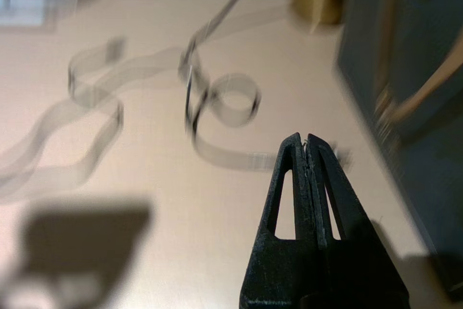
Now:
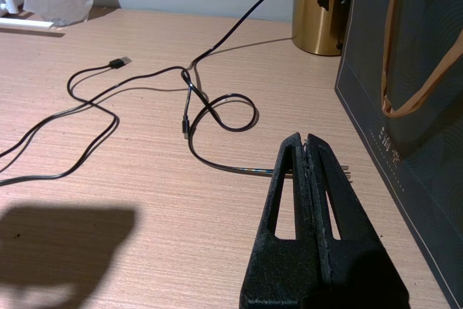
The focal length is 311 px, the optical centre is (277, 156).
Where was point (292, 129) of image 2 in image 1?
[295, 112]
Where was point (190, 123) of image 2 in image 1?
[193, 107]
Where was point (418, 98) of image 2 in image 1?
[417, 98]
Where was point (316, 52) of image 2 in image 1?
[317, 24]
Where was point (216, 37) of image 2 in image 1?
[213, 12]
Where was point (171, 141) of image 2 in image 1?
[177, 131]
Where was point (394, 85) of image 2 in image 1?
[395, 72]
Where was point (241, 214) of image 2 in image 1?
[249, 203]
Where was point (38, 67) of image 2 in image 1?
[37, 59]
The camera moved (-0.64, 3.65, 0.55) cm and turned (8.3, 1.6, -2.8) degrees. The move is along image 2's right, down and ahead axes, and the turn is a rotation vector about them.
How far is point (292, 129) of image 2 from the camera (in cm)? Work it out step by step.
Match in image 1: (295, 112)
Lens distortion: small
Corrected for the turn = (295, 112) rotated by (-8.3, -1.6, 2.8) degrees = (287, 158)
Parallax in y = 158 - 129 = 29 px
Pixels from centre = 158 - 156 = 2 px
Depth = (focal length * move down - pixels from centre * move ahead) / parallax = (311 * 3.65 - 2 * 0.55) / 29 = (1135.15 - 1.1) / 29 = 1134.05 / 29 = 39.1 cm
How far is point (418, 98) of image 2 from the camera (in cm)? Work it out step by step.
Match in image 1: (417, 98)
Lens distortion: small
Corrected for the turn = (417, 98) rotated by (-8.3, -1.6, 2.8) degrees = (406, 151)
Parallax in y = 151 - 98 = 53 px
Pixels from centre = 151 - 156 = -5 px
Depth = (focal length * move down - pixels from centre * move ahead) / parallax = (311 * 3.65 - (-5) * 0.55) / 53 = (1135.15 - (-2.75)) / 53 = 1137.9 / 53 = 21.5 cm
